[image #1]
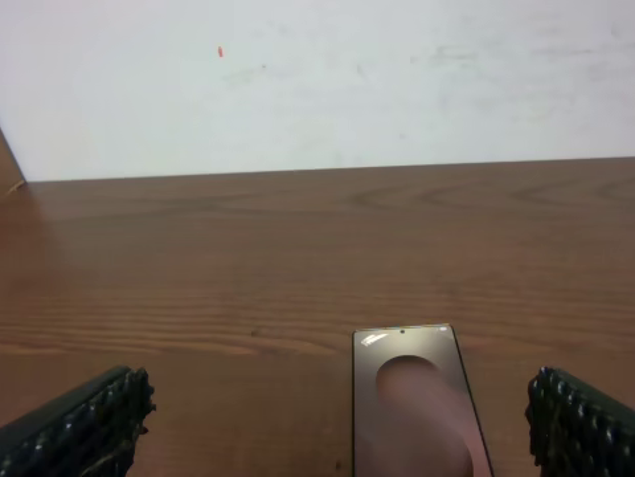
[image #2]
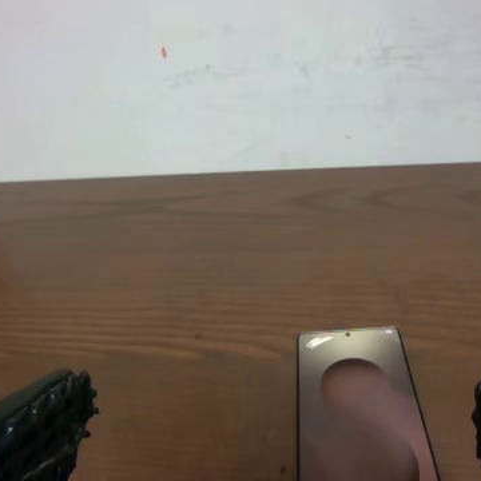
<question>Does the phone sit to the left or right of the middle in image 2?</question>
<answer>right</answer>
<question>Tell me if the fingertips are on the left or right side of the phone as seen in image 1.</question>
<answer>left</answer>
